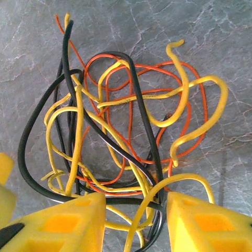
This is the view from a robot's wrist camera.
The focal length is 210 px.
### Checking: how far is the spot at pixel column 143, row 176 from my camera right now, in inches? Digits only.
5.5

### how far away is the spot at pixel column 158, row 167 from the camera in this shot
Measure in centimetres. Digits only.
10.1

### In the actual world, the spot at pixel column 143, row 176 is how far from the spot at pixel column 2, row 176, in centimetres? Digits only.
13.0

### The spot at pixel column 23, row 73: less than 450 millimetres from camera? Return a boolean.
True

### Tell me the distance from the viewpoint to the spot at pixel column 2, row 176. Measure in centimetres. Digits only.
18.6

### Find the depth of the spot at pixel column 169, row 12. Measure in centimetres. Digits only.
13.3

